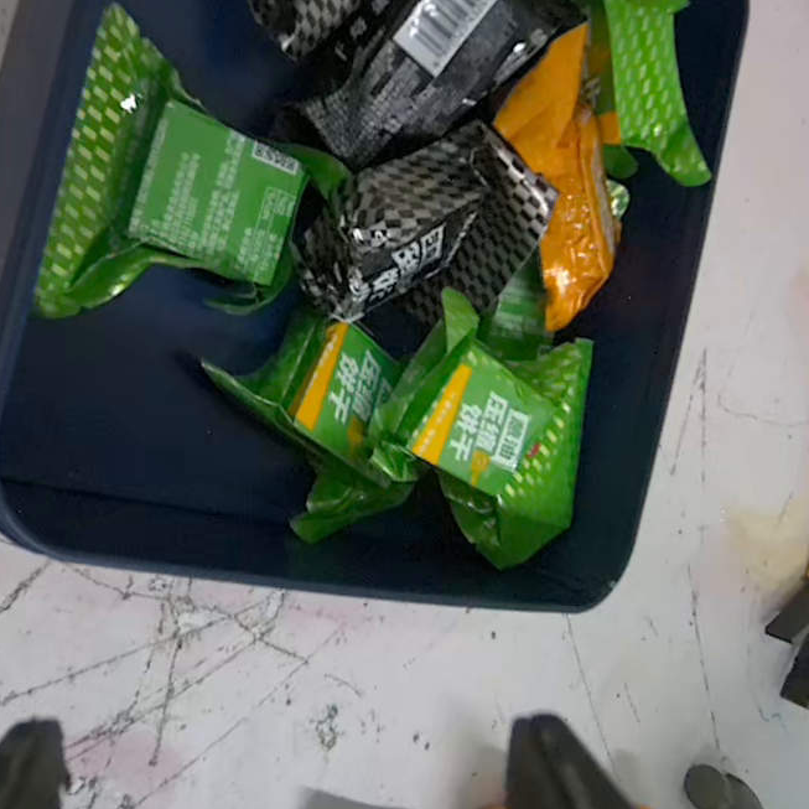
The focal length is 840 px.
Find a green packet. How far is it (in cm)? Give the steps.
Pixel: (323, 380)
Edges: (283, 337), (380, 512)
Span in pixels = √((380 - 283)² + (512 - 337)²) = 200 px
True span ≈ 5.3 cm
Depth = focal length · true span / span in pixels = 840 · 5.3 / 200 = 22.3 cm
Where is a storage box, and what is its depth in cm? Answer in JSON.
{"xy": [109, 462], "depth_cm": 21.1}
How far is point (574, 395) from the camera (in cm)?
24.3
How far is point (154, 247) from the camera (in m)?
0.193
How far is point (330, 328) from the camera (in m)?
0.218
